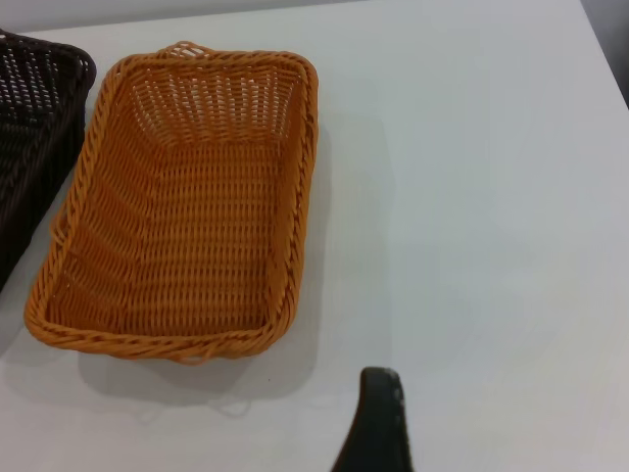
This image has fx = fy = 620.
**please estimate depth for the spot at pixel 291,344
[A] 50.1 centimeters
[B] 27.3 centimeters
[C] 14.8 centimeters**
A

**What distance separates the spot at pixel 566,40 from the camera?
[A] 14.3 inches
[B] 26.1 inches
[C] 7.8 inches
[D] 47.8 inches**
B

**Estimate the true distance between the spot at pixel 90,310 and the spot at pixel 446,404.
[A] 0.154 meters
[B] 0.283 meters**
B

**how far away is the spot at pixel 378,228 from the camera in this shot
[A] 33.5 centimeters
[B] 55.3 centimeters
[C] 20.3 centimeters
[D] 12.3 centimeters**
B

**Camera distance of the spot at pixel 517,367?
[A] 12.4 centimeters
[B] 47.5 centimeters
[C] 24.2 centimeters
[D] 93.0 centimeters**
B

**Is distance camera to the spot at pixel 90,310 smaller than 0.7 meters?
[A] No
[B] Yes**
B

